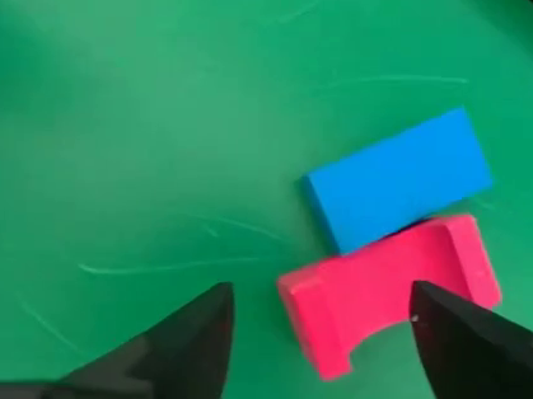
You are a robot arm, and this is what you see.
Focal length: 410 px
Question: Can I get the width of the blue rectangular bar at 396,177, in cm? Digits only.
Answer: 2.8

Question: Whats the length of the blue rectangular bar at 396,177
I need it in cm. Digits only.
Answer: 6.0

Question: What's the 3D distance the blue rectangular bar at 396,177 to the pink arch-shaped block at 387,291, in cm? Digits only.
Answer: 3.7

